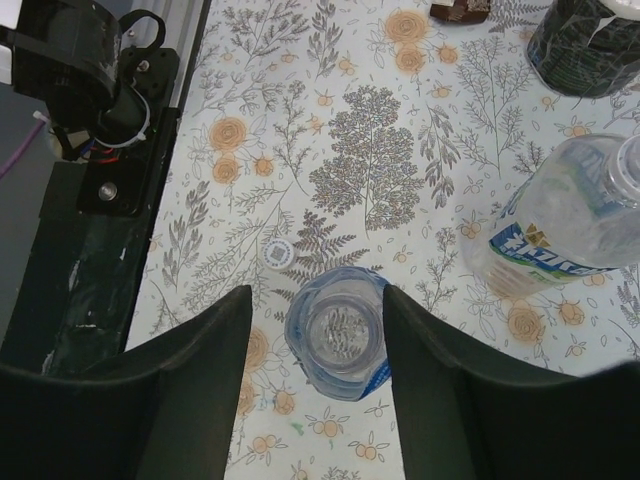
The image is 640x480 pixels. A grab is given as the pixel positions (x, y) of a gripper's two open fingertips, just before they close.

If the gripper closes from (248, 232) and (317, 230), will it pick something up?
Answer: No

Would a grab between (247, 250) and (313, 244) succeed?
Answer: Yes

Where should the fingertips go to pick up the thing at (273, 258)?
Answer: [[255, 256], [305, 255]]

